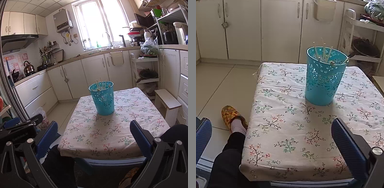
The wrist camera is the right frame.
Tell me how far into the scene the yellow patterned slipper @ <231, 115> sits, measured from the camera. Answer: 34 inches
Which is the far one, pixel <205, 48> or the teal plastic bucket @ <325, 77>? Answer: pixel <205, 48>
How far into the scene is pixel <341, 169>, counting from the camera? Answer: 12 inches
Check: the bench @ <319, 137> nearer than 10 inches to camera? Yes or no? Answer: no
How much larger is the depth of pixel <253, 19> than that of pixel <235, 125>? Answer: 15 inches
